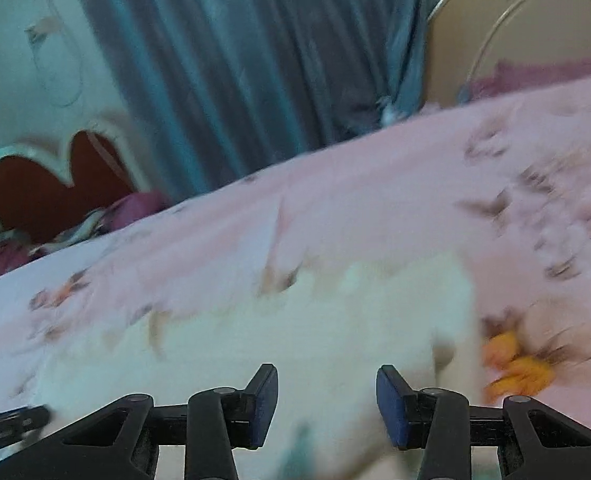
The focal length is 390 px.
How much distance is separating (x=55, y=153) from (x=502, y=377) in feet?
6.703

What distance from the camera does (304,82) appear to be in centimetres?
145.1

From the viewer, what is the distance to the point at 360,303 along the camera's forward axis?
26.2 cm

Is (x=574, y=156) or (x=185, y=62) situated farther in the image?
(x=185, y=62)

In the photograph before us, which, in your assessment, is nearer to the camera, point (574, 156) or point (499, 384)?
point (499, 384)

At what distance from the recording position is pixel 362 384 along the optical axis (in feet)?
0.692

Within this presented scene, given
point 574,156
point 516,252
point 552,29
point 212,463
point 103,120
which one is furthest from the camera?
point 103,120

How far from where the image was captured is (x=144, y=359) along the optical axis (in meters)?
0.311

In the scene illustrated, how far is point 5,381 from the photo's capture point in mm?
383

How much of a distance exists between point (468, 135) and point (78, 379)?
0.497m

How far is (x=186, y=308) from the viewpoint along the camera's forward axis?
0.358 metres

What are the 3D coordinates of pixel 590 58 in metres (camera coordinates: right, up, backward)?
(1.278, 0.864, -1.258)

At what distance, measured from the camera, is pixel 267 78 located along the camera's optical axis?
145.4 centimetres

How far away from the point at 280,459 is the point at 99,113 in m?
1.809

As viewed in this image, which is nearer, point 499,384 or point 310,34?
point 499,384

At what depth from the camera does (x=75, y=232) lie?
1.657 meters

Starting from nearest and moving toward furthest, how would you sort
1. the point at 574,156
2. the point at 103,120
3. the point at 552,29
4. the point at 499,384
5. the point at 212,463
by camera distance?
the point at 212,463 → the point at 499,384 → the point at 574,156 → the point at 552,29 → the point at 103,120

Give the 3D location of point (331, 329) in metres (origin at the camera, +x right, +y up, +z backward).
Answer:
(0.024, -0.059, -0.256)

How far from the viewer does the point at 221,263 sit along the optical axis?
394 millimetres

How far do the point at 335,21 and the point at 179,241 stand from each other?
125.3 centimetres

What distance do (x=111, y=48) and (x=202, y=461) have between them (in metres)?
1.749

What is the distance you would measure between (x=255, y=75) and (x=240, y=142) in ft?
0.953

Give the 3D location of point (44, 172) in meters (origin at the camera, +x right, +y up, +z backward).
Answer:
(-1.285, 0.370, -1.700)
